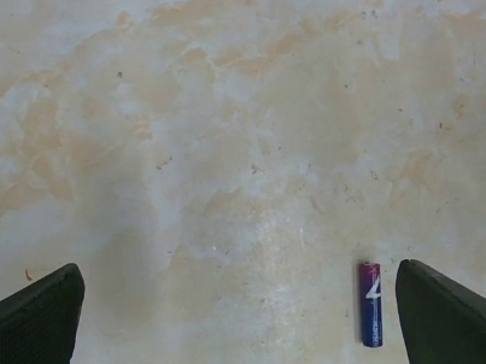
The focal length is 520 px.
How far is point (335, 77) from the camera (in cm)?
27.4
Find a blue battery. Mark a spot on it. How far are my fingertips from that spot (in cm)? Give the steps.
Where the fingertips would meet: pixel (242, 274), depth ≈ 14.9 cm
Blue battery: pixel (370, 293), depth ≈ 27.0 cm
Ahead = object depth − fingertip depth = 27.0 − 14.9 = 12.1 cm
Right of the fingertips ≈ 6.6 cm
Down from the fingertips ≈ 2.6 cm
Straight-line distance = √(ahead² + right² + down²) = √(12.1² + 6.6² + 2.6²) = 14.0 cm
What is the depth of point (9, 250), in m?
0.22
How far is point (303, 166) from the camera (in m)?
0.27
